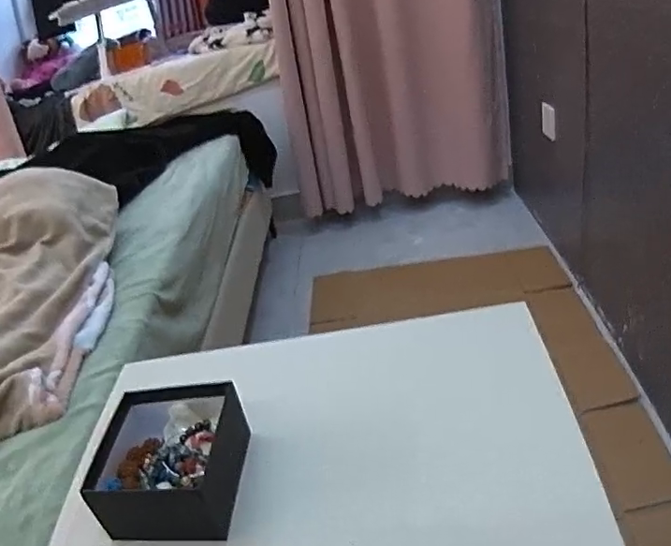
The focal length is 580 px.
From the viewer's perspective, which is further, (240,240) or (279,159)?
(279,159)

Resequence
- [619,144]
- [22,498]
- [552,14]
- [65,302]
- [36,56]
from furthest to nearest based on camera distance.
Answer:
[36,56] → [552,14] → [619,144] → [65,302] → [22,498]

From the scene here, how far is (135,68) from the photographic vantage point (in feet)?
6.510

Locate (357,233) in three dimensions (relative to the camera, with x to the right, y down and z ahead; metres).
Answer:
(0.070, -0.132, 1.930)

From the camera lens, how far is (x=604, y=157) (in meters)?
1.143

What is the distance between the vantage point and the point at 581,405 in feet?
3.418

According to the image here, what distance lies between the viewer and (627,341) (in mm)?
1116

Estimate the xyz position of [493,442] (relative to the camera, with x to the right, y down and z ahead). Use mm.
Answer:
(124, 131, 426)

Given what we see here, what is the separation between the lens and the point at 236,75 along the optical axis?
74.26 inches

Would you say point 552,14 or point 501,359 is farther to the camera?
point 552,14

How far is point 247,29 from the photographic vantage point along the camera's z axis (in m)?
1.848

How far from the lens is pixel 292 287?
1.686 m

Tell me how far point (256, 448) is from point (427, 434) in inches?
5.80

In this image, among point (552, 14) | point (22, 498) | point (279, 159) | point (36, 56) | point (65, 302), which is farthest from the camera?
point (36, 56)

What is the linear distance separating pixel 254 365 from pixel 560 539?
35.4 centimetres

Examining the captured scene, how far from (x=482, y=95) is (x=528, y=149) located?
22.8 cm

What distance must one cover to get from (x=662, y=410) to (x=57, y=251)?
3.624ft

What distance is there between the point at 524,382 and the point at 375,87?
4.929ft

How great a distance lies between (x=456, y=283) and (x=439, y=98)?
2.185 ft

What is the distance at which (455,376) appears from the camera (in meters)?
0.507

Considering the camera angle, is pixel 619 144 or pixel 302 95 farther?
pixel 302 95

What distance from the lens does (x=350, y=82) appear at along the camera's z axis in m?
1.762

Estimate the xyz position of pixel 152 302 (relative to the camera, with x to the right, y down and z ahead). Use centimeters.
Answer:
(-26.9, 3.4, 82.1)
